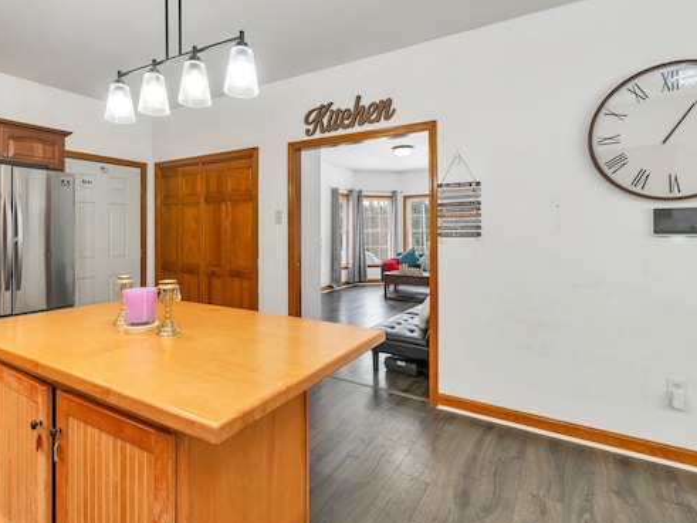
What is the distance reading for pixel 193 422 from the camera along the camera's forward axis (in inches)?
31.8

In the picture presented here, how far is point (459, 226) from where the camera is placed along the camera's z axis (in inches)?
116

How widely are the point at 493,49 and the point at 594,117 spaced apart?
2.56 ft

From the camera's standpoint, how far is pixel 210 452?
41.3 inches

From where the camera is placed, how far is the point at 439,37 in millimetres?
2927

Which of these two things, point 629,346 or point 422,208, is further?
point 422,208

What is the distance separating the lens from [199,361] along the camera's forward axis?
1165mm

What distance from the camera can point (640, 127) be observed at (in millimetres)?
2430

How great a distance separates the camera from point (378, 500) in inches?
77.8

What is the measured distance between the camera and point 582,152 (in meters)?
2.59

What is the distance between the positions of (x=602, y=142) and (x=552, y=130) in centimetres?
28

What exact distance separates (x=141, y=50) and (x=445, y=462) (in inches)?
136

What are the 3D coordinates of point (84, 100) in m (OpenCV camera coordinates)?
(-2.62, -1.60, 3.81)

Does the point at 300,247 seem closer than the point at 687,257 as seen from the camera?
No

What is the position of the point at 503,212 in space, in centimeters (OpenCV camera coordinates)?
(101, -33, 281)

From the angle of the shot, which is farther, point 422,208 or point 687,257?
point 422,208

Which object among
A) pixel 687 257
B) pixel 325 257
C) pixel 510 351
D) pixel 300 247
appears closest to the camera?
pixel 687 257

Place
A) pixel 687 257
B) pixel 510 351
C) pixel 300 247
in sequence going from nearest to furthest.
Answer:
pixel 687 257
pixel 510 351
pixel 300 247

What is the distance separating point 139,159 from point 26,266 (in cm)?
194

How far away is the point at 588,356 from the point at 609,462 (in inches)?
22.6

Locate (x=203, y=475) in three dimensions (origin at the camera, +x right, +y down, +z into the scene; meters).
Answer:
(-0.37, 0.55, 1.03)

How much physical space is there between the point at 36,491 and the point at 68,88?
3675 mm

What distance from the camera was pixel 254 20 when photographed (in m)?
2.58
